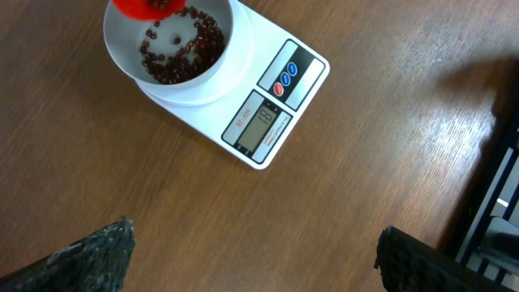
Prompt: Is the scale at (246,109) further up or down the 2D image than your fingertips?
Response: In the 2D image, the scale at (246,109) appears further up.

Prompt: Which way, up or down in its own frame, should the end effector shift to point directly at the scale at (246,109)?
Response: Shift down.

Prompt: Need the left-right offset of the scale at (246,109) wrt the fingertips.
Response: Looks like 15mm to the left.

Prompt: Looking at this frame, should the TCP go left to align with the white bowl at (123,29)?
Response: yep

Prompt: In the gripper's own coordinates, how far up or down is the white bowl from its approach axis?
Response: Go 62mm up.

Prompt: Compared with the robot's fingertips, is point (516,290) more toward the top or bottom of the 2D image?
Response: Point (516,290) is nearer the bottom of the 2D image than the robot's fingertips.

